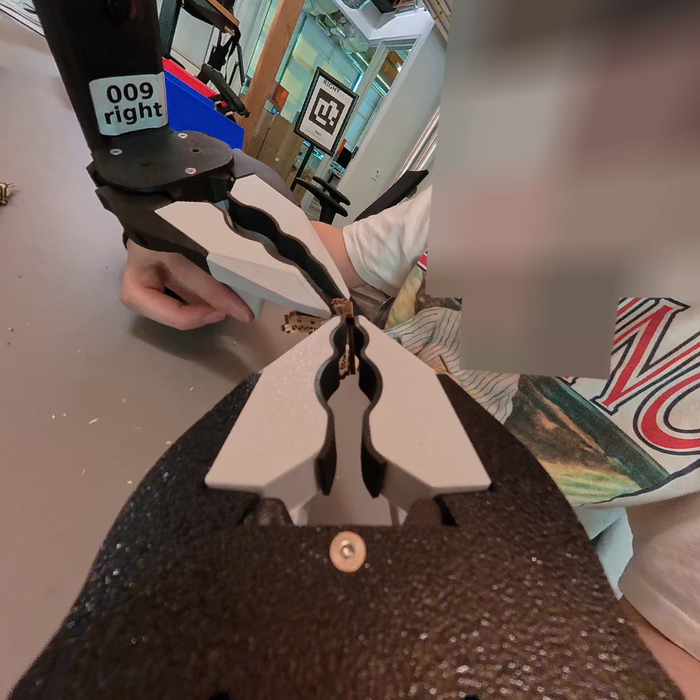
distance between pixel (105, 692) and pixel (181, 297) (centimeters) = 19.8
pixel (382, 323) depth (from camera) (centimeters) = 41.7
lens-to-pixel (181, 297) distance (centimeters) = 19.8
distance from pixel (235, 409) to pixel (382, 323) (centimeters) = 34.7
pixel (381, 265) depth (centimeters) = 42.3
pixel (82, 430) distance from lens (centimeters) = 13.4
